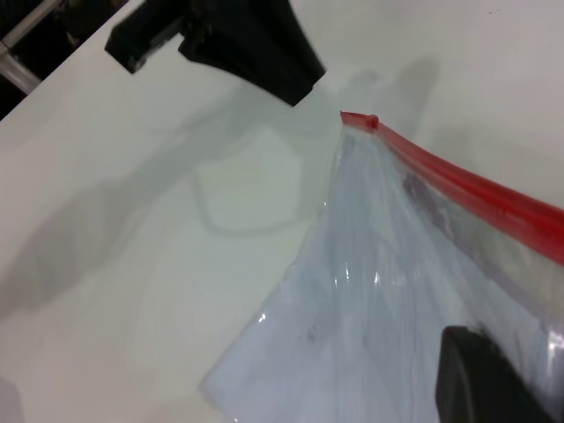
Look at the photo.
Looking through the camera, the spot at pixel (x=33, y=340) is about 51.1 centimetres away.
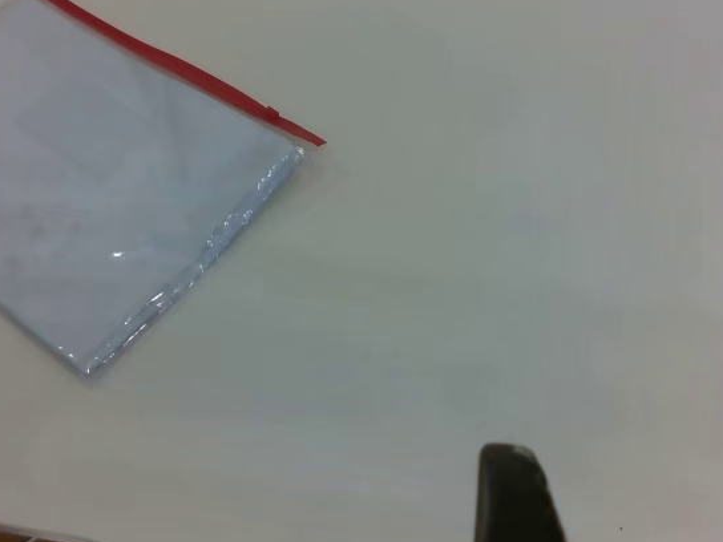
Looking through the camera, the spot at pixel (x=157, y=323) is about 52.6 centimetres away.
